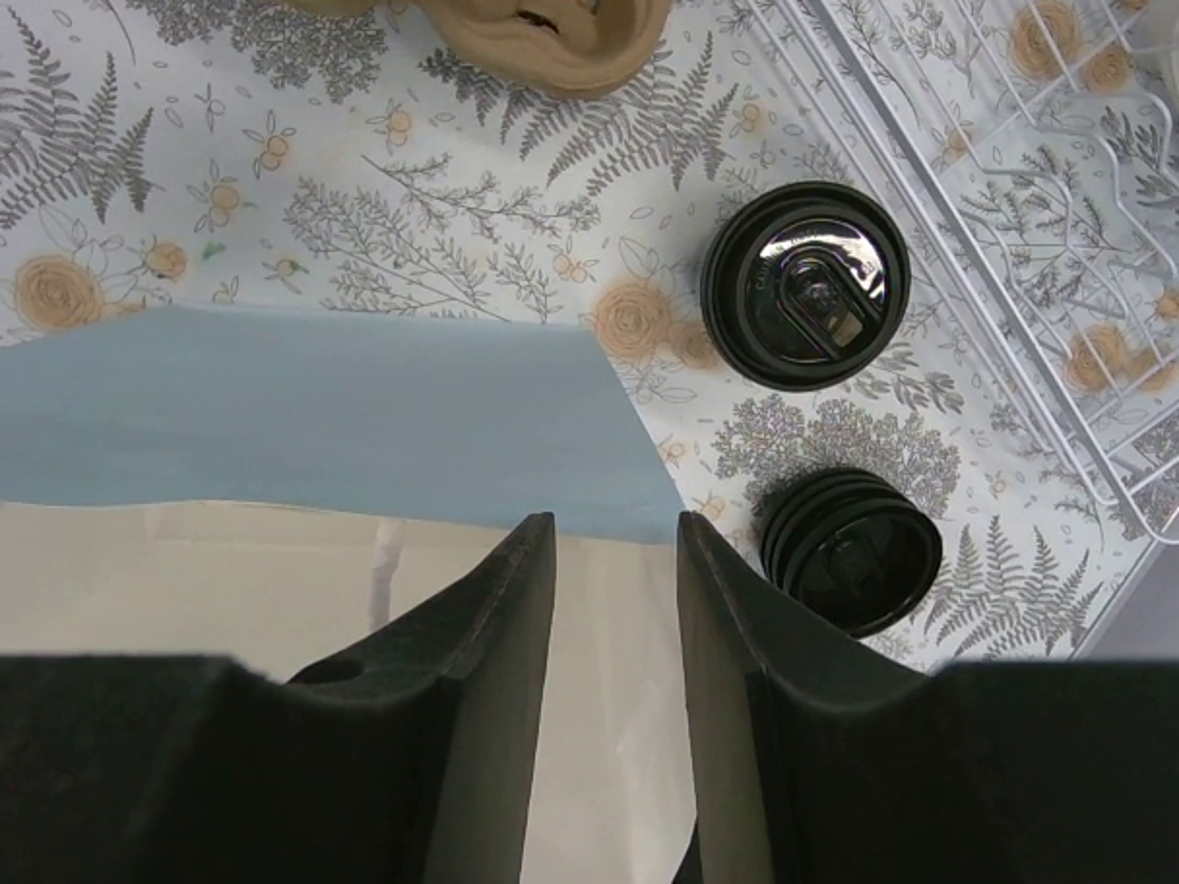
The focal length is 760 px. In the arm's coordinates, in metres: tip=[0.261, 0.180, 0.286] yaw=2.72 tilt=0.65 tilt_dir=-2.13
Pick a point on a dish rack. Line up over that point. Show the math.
Dish rack: pixel (1071, 225)
Spot straight below the gripper: (566, 351)
Gap right in the image ~ 0.287 m
Gap up in the image ~ 0.069 m
Image right, in the arm's axes = (cos(yaw), sin(yaw)) = (cos(2.72), sin(2.72)) = (-0.912, 0.409)
Image up, in the arm's axes = (-sin(yaw), cos(yaw)) = (-0.409, -0.912)
Move = gap right * image right + gap up * image up = 0.287 * (-0.912, 0.409) + 0.069 * (-0.409, -0.912) = (-0.290, 0.054) m
Goal = tip + move = (0.261, 0.180) + (-0.290, 0.054) = (-0.029, 0.234) m
Distance to move = sqrt((-0.290)**2 + 0.054**2) = 0.295 m
Already lined up (within 0.02 m)? 0.295 >= 0.02, so no
